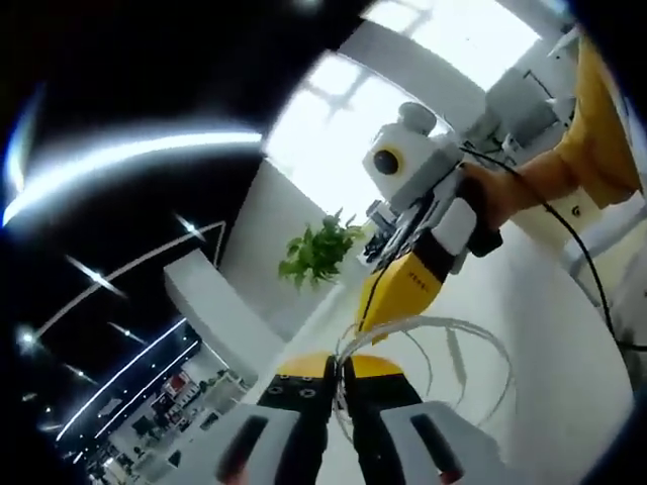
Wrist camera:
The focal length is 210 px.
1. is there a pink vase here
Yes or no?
no
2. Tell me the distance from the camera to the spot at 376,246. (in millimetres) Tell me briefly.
About 1020 millimetres.
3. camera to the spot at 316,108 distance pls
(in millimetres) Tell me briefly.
I'd estimate 2036 millimetres.
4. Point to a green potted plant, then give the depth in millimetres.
318,251, 893 millimetres
